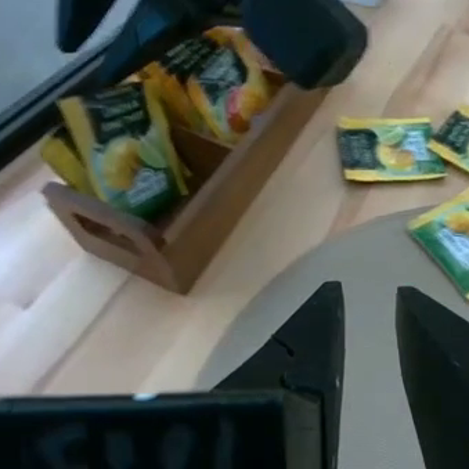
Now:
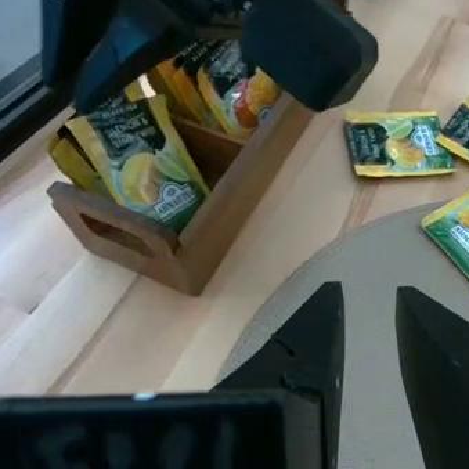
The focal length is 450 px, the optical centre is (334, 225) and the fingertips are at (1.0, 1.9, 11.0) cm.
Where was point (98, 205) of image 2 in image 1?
[88, 204]
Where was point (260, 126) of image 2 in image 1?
[251, 130]
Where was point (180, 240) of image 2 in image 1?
[165, 237]
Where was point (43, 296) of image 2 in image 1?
[39, 293]
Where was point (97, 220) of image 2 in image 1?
[88, 219]
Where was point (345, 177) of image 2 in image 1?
[334, 182]
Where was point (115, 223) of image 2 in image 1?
[102, 221]
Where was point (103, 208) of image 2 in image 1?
[91, 206]
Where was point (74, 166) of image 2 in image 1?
[66, 166]
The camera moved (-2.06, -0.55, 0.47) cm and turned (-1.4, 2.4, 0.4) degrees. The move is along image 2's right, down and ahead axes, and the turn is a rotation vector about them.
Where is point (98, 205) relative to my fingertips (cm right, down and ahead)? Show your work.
In image 1: (88, 204)
Lens distortion: small
With the camera's turn undone = (88, 204) rotated by (1.4, -2.4, -0.4) degrees = (62, 194)
Disparity in x = 62 − 98 = -36 px
Pixels from centre = 62 − 334 = -272 px
Depth = (focal length × move right − pixels from centre × move ahead) ÷ disparity = (450 × (-2.06) − (-272) × 0.47) ÷ (-36) = (-927 − (-127.84)) ÷ (-36) = -799.16 ÷ (-36) = 22.2 cm
Right of the camera = (x − centre x) × depth ÷ focal length = (98 − 334) × 22.2 ÷ 450 = -11.6 cm
Down from the camera = (y − centre y) × depth ÷ focal length = (205 − 225) × 22.2 ÷ 450 = -1.0 cm
Offset = (right, down, depth) − fingertips = (-11.6, -1.0, 22.2) − (1.0, 1.9, 11.0) = (-12.6, -2.9, 11.2) cm
Would the fingertips close on that exact spot? no
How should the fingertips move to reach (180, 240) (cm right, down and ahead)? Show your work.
In image 1: (165, 237)
Lens distortion: small
With the camera's turn undone = (165, 237) rotated by (1.4, -2.4, -0.4) degrees = (143, 227)
Disparity in x = 143 − 180 = -37 px
Pixels from centre = 143 − 334 = -191 px
Depth = (focal length × move right − pixels from centre × move ahead) ÷ disparity = (450 × (-2.06) − (-191) × 0.47) ÷ (-37) = (-927 − (-89.77)) ÷ (-37) = -837.23 ÷ (-37) = 22.6 cm
Right of the camera = (x − centre x) × depth ÷ focal length = (180 − 334) × 22.6 ÷ 450 = -7.7 cm
Down from the camera = (y − centre y) × depth ÷ focal length = (240 − 225) × 22.6 ÷ 450 = 0.8 cm
Offset = (right, down, depth) − fingertips = (-7.7, 0.8, 22.6) − (1.0, 1.9, 11.0) = (-8.7, -1.1, 11.6) cm
Would the fingertips close on that exact spot? no
